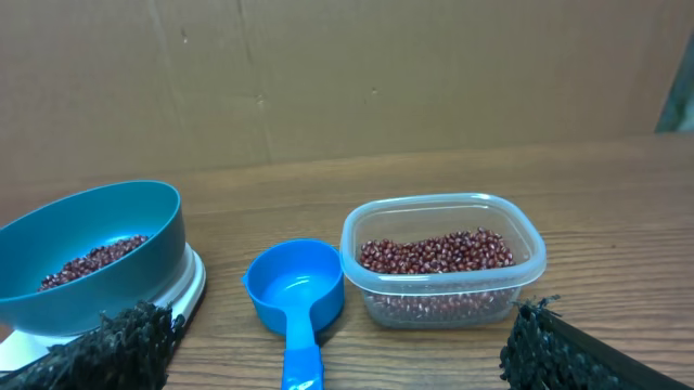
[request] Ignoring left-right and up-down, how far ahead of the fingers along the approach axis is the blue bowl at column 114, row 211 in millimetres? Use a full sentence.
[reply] Moving straight along its axis, the tool tip reaches the level of the blue bowl at column 114, row 211 after 262 millimetres.
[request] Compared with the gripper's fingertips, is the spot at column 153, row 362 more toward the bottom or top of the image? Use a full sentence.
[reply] The spot at column 153, row 362 is nearer the bottom of the image than the gripper's fingertips.
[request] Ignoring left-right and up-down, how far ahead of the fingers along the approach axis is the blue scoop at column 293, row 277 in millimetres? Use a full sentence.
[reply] Moving straight along its axis, the tool tip reaches the level of the blue scoop after 214 millimetres.
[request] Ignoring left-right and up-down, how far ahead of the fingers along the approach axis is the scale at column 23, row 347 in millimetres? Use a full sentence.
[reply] Moving straight along its axis, the tool tip reaches the level of the scale after 143 millimetres.
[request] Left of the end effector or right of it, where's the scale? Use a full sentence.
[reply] To reach the scale, the hand has to go left.
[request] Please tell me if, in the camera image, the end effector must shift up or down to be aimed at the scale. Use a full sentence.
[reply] Per the wrist feed, pointing the jaws at the scale needs a move down.
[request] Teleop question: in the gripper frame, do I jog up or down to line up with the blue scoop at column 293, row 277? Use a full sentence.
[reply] For pointing at the blue scoop at column 293, row 277, the required vertical shift in the tool frame is down.
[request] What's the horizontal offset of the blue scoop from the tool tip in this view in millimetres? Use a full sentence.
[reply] The horizontal offset in the image from the tool tip to the blue scoop is 52 millimetres to the left.
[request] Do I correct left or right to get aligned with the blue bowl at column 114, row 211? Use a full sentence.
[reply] In the photo, the blue bowl at column 114, row 211 is found to the left of the gripper.
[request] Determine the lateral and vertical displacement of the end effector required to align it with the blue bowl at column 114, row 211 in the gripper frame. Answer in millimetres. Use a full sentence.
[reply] The in-plane displacement from the gripper axis to the blue bowl at column 114, row 211 amounts to 250 millimetres to the left and 104 millimetres down.
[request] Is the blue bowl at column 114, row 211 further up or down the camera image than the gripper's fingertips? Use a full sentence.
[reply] The blue bowl at column 114, row 211 is further up in the camera image.
